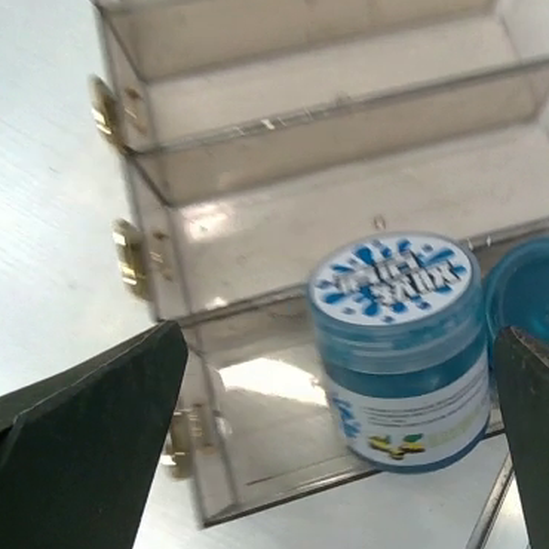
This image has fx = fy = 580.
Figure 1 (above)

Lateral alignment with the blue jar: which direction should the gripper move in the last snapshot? Right.
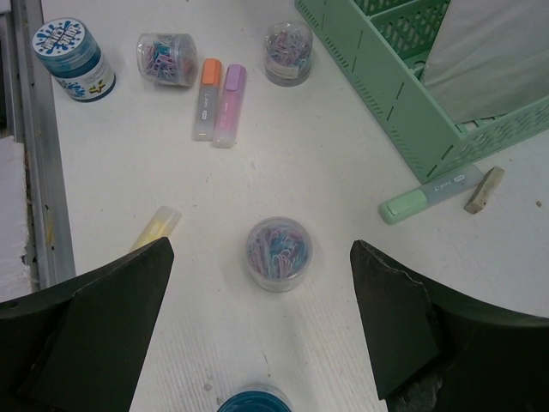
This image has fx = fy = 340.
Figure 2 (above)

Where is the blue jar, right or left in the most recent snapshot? Left.
